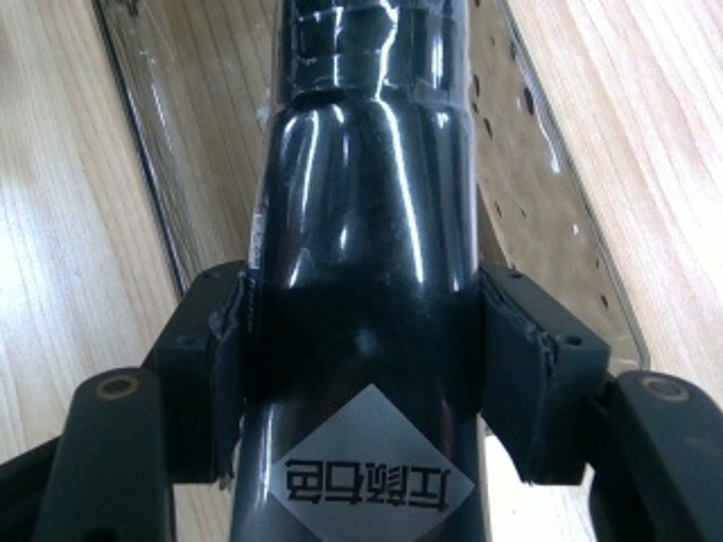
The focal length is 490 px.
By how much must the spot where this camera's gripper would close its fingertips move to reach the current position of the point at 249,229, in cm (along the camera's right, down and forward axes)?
(-5.6, -2.8, 13.7)

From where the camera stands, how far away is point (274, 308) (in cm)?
8.5

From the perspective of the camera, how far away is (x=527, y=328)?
79 millimetres

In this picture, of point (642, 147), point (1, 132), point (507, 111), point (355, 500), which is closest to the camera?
point (355, 500)

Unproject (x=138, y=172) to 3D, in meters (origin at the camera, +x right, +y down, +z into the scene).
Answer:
(-0.117, -0.051, 0.247)

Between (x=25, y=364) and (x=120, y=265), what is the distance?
0.224 feet

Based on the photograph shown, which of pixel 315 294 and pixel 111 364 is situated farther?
pixel 111 364

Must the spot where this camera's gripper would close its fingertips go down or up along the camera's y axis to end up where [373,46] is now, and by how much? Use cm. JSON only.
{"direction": "up", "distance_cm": 4.5}

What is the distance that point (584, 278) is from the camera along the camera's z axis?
0.204 metres

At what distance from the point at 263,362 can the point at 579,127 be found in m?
0.252

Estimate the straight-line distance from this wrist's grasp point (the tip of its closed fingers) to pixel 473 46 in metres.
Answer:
0.163

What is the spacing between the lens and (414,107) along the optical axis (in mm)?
85

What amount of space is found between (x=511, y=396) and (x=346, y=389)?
0.088ft

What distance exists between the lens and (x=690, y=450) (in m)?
0.059

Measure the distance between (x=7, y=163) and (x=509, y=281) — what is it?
10.42 inches

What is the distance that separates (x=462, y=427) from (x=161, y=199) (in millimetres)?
212

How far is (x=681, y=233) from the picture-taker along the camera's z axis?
275mm

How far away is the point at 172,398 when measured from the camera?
0.068 m

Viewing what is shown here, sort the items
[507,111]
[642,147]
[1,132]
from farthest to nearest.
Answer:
[642,147] → [1,132] → [507,111]

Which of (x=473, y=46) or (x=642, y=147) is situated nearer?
(x=473, y=46)

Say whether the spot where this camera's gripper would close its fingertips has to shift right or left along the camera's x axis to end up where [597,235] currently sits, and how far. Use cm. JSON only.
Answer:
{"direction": "right", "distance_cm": 9.0}

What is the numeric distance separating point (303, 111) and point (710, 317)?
271 mm

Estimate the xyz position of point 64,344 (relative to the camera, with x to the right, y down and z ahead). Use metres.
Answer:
(-0.150, 0.037, 0.234)

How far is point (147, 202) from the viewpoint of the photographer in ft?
0.807

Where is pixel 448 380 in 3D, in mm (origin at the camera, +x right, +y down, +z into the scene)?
(14, 18, 84)

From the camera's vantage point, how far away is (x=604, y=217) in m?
0.272
